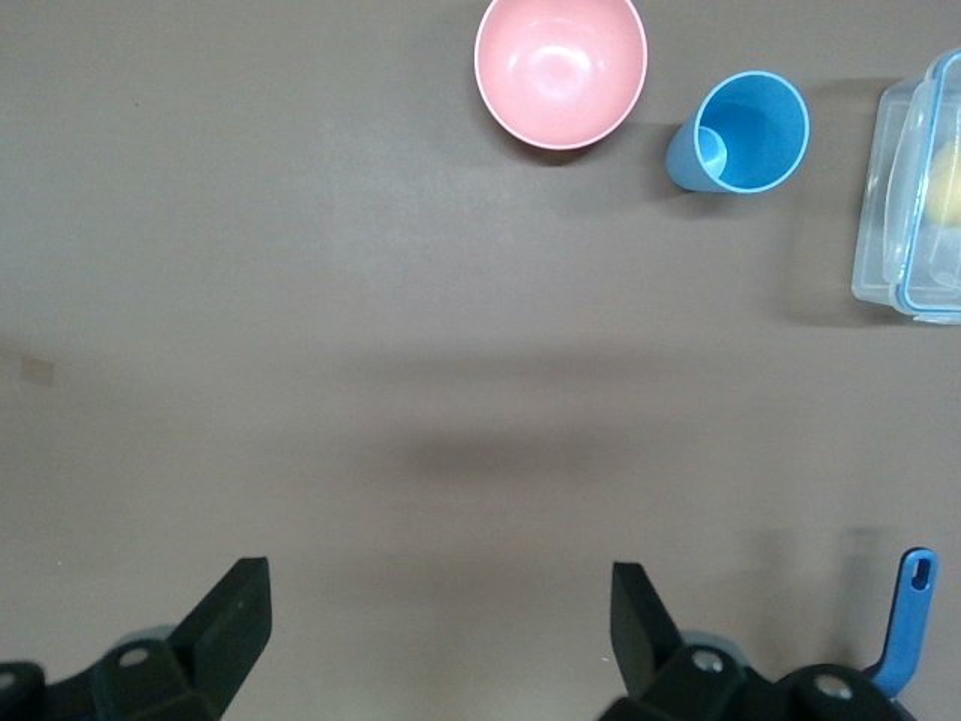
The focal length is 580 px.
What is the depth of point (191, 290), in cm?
52.9
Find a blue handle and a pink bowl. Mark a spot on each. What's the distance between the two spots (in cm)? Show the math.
Blue handle: pixel (892, 672), depth ≈ 51.5 cm
Pink bowl: pixel (559, 63), depth ≈ 49.2 cm
Difference in the image plane ≈ 61.1 cm
Depth difference = 51.5 - 49.2 = 2.3 cm
Distance = √(difference in the image plane² + depth difference²) = √(61.1² + 2.3²) = 61.1 cm
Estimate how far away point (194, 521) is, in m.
0.567
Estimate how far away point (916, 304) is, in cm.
47.4
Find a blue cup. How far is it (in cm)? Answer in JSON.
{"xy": [742, 143], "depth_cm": 48.7}
